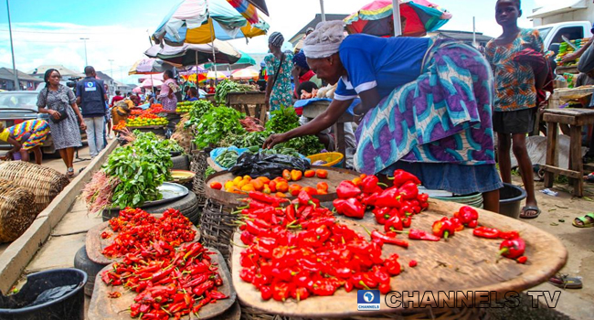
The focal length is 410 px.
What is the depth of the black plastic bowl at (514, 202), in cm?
336.7
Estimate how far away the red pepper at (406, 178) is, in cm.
234.2
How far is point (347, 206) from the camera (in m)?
2.17
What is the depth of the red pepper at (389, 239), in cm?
183.6
